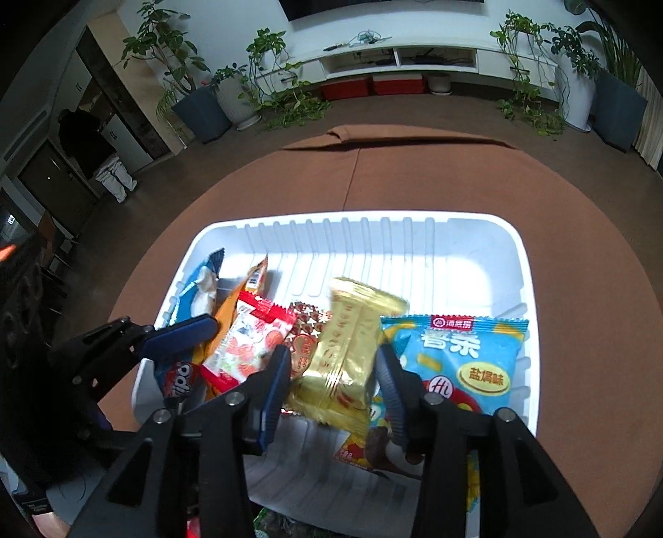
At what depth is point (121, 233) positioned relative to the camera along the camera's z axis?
175.0cm

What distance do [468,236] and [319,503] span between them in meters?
0.198

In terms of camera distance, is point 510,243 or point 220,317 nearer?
point 510,243

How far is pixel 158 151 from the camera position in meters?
2.189

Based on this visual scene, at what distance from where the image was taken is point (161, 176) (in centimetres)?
202.2

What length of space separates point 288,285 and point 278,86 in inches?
81.48

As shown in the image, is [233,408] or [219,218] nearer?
[233,408]

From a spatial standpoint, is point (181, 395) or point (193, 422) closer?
point (193, 422)

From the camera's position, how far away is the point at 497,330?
10.8 cm

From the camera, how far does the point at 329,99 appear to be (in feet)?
5.586

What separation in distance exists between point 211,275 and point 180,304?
0.109 ft

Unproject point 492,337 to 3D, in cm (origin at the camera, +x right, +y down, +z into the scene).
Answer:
(7.9, 2.5, 10.6)

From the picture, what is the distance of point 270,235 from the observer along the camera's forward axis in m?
0.207

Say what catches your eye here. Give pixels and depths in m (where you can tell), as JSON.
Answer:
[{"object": "brown star-print pack", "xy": [305, 331]}, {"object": "red-and-white strawberry pack", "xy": [249, 344], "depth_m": 0.153}, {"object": "white ribbed tray", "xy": [414, 232], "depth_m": 0.169}, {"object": "brown table", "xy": [414, 174], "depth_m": 0.226}, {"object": "gold pack", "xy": [352, 352], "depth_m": 0.123}, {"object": "light blue pack", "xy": [456, 356], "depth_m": 0.106}]

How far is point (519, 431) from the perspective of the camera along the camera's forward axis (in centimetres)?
5.2

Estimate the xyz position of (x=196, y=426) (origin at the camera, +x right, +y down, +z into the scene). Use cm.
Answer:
(-4.4, 4.5, 6.4)

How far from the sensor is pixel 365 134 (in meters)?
0.270

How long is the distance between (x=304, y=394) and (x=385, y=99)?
2055mm
